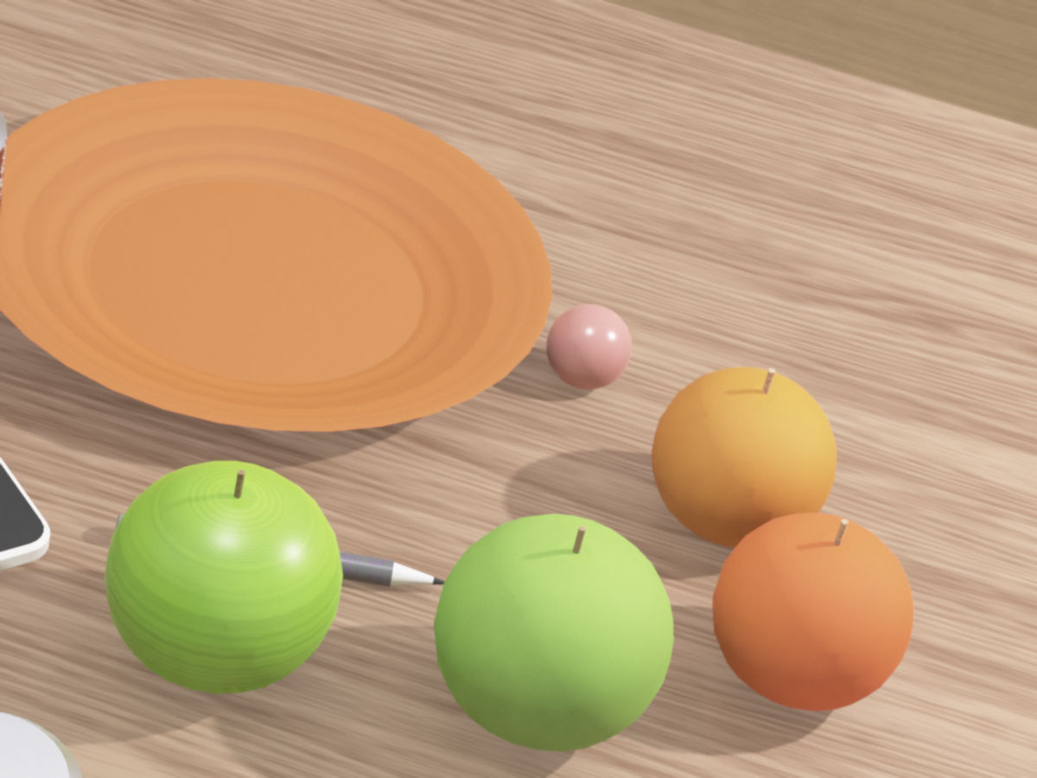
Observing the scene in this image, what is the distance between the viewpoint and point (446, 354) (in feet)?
3.28

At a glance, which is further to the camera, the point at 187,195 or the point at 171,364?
the point at 187,195

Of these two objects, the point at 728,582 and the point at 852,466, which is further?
the point at 852,466

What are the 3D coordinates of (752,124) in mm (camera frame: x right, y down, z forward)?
(109, -123, 1198)

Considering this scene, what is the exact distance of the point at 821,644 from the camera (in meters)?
0.86

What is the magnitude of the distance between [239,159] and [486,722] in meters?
0.34

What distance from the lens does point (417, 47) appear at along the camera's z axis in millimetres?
1194

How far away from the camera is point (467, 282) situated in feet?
3.41

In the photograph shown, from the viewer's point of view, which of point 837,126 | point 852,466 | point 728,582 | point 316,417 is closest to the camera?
point 728,582

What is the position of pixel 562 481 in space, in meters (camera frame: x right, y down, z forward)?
(0.016, 0.035, 0.971)

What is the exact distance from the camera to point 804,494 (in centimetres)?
92.7

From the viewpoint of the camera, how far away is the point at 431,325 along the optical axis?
1020mm

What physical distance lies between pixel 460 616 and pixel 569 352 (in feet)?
0.64

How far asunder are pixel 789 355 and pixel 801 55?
5.328 ft

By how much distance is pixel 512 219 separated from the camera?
1.06 m

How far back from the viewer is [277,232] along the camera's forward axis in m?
1.05

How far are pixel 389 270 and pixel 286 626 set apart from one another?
0.26m
